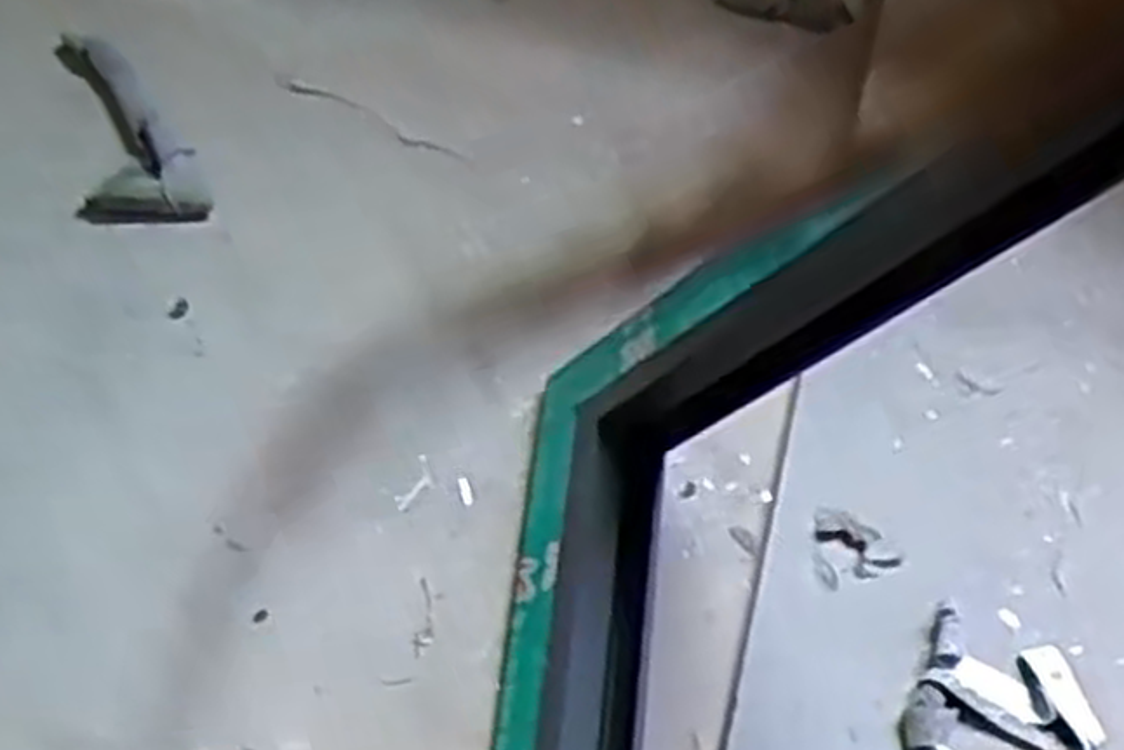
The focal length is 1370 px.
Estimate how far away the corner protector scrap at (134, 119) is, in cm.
102.3
